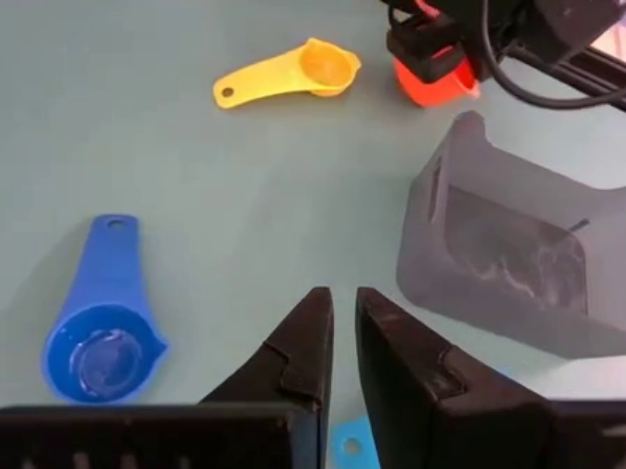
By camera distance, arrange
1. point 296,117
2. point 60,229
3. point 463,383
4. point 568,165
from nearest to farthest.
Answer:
point 463,383 < point 60,229 < point 296,117 < point 568,165

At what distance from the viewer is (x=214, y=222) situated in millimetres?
330

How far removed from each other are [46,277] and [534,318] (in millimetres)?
321

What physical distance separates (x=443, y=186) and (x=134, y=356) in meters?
0.230

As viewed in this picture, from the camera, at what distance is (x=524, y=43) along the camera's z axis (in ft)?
1.060

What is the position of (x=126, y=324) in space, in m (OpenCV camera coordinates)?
(-0.111, 0.053, 0.269)

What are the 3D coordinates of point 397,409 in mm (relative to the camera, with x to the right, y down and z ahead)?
(14, 29, 75)

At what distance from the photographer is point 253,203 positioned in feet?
1.134

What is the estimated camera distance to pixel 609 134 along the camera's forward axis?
49.5cm

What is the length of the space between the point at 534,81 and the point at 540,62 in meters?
0.023

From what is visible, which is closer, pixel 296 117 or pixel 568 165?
pixel 296 117

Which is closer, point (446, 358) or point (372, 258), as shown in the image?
point (446, 358)

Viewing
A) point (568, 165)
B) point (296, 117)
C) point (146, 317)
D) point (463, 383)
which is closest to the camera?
point (463, 383)

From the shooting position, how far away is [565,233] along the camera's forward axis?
41.7cm

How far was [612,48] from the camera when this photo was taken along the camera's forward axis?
1.856 feet

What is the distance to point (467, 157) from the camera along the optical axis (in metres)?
0.371

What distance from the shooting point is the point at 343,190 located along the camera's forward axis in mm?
373

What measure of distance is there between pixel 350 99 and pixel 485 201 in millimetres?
152

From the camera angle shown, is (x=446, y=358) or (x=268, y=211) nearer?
(x=446, y=358)

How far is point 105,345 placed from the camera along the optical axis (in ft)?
0.892

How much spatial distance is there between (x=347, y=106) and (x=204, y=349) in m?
0.246

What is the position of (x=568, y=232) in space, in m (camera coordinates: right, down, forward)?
(0.234, -0.002, 0.418)

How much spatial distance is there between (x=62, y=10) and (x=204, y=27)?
0.115m
